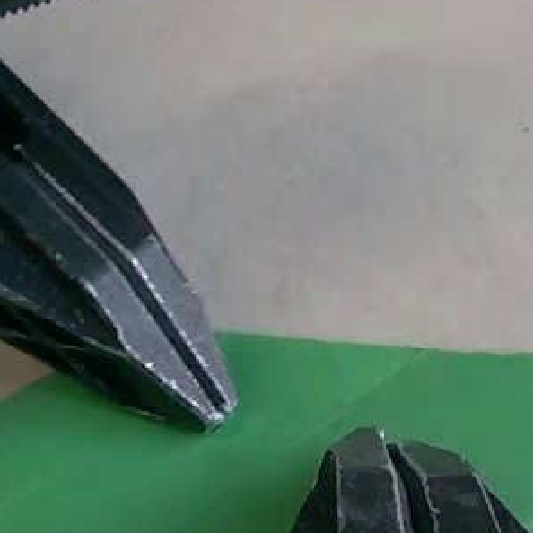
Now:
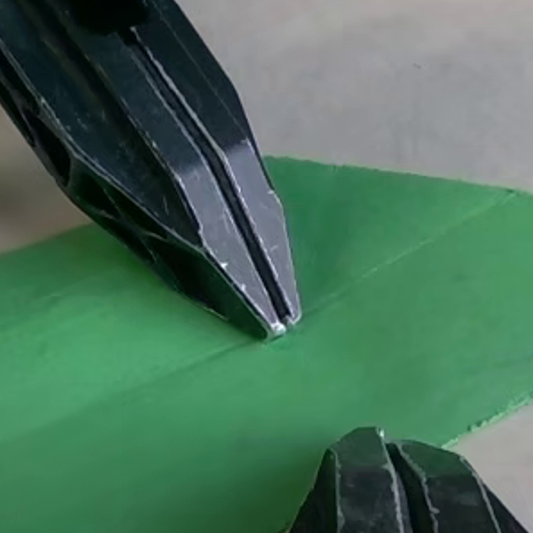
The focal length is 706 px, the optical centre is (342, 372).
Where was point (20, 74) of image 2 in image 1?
moved
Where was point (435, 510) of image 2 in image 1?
on the gripper
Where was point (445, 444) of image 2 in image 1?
out of view
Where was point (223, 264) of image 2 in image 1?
moved
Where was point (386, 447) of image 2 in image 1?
on the gripper
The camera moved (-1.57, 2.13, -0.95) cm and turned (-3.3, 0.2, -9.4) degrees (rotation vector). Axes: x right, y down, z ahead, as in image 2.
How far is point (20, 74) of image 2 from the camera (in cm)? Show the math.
Same point in image 1: it moved, so can't triangulate
Estimated depth ≈ 10.6 cm
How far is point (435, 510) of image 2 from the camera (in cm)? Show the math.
Same point in image 1: it moves with the camera, so can't triangulate
Estimated depth ≈ 7.3 cm
